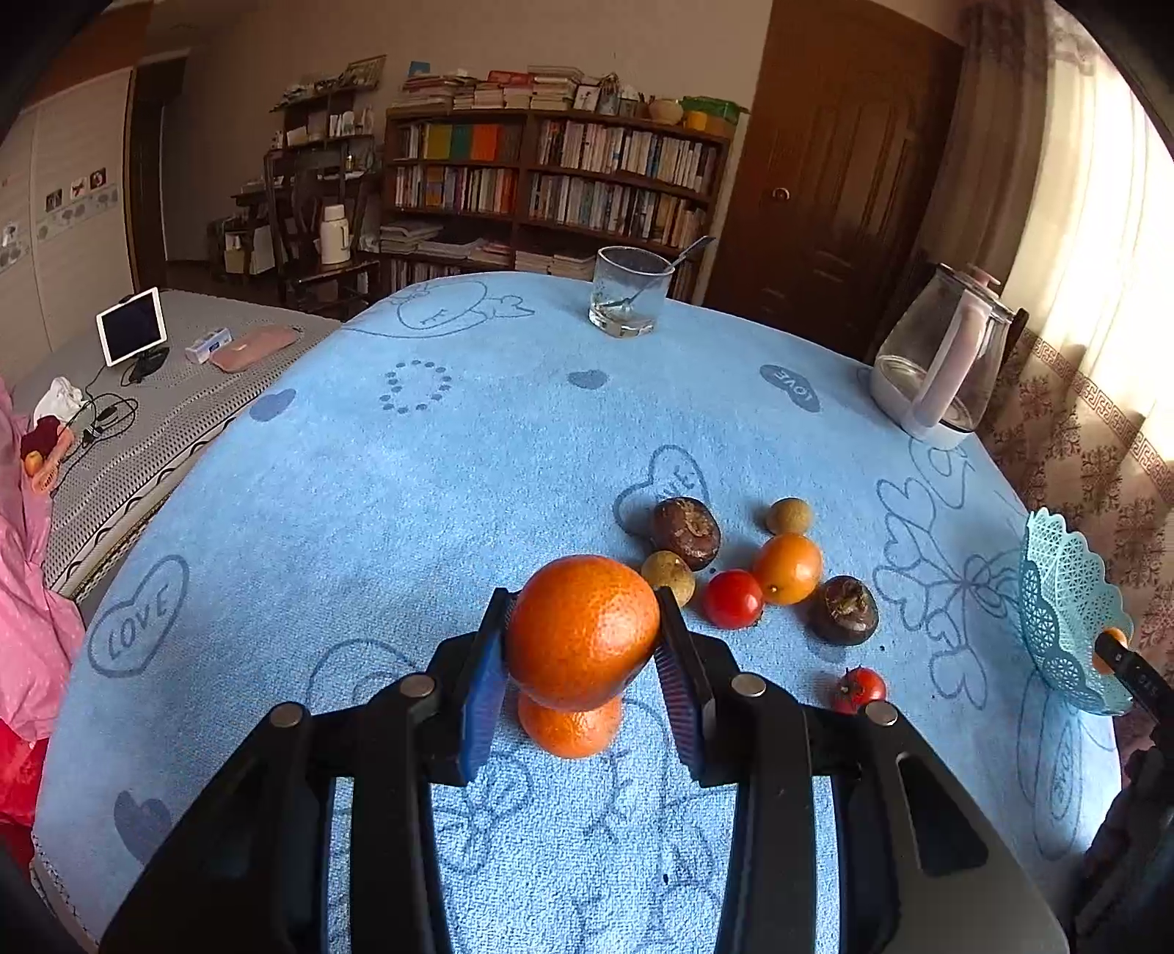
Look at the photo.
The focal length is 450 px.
<question>Does the red tomato near (858,687) fail to be nearer the lens than the round orange near (580,634)?</question>
<answer>yes</answer>
<question>If the image were flipped so that up becomes down, which side of the red tomato near (858,687) would the round orange near (580,634) be on, left or right?</question>
<answer>left</answer>
<question>In a mirrored copy of this image, which would be further left, the red tomato near (858,687) or the round orange near (580,634)?</question>
<answer>the red tomato</answer>
